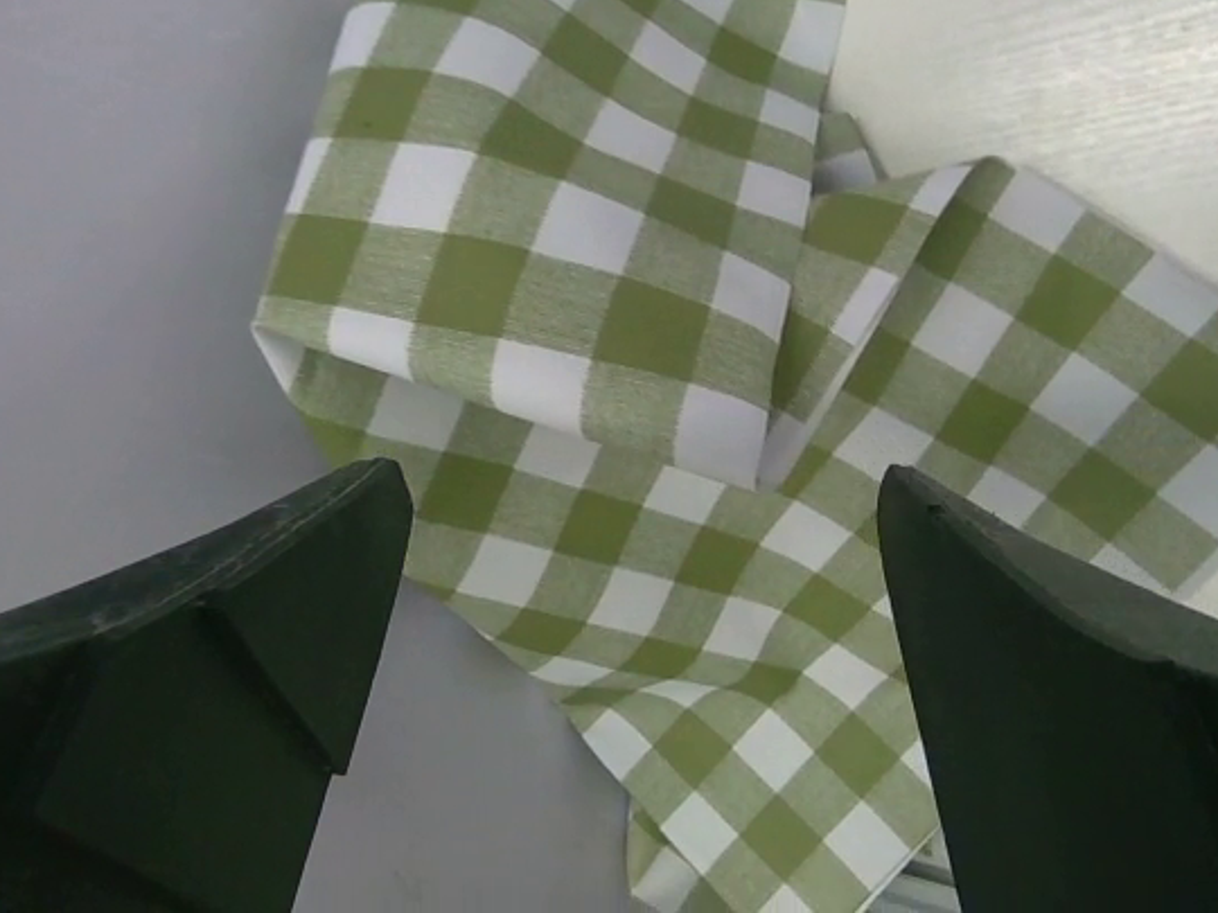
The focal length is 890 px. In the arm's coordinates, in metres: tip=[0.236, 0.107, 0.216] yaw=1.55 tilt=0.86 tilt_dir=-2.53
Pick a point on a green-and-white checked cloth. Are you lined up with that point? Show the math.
Green-and-white checked cloth: pixel (569, 287)
Spot straight below the gripper: (966, 331)
Offset right in the image ≈ -0.061 m
Offset up in the image ≈ 0.023 m
Image right, in the arm's axes = (cos(yaw), sin(yaw)) = (cos(1.55), sin(1.55)) = (0.021, 1.000)
Image up, in the arm's axes = (-sin(yaw), cos(yaw)) = (-1.000, 0.021)
Move = offset right × image right + offset up × image up = -0.061 × (0.021, 1.000) + 0.023 × (-1.000, 0.021) = (-0.024, -0.061) m
Goal = tip + move = (0.236, 0.107) + (-0.024, -0.061) = (0.212, 0.046) m
Distance to move = √((-0.024)² + (-0.061)²) = 0.066 m
Lined up (within 0.02 m)? 0.066 ≥ 0.02, so no
